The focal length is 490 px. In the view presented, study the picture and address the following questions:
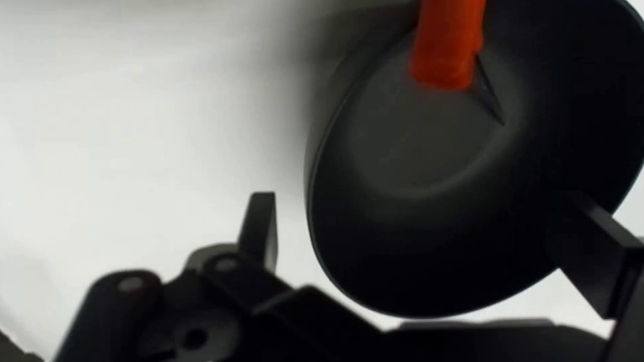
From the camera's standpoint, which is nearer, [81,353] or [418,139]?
[81,353]

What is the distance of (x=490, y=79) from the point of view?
23.6cm

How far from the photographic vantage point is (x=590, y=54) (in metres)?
0.21

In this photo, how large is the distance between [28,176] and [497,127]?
22.5cm

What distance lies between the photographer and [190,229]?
25.9 centimetres

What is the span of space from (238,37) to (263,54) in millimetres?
12

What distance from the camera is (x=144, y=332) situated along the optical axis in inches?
3.72

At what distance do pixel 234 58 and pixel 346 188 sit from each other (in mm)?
81

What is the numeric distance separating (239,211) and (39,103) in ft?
0.33

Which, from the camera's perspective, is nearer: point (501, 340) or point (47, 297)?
point (501, 340)

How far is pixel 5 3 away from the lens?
0.19m

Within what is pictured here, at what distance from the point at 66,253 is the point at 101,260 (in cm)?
1.6

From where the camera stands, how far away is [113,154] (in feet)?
0.74

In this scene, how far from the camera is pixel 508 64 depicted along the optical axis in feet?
0.75

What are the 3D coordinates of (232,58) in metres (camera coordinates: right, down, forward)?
(-0.038, -0.052, 0.213)

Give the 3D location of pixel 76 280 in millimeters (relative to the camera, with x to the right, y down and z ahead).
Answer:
(-129, 53, 263)

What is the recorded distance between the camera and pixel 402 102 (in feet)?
0.78

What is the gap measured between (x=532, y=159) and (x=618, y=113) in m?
0.05

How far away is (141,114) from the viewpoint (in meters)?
0.22

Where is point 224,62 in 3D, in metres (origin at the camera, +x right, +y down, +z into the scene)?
(-0.041, -0.050, 0.213)

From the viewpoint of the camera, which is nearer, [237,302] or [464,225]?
[237,302]
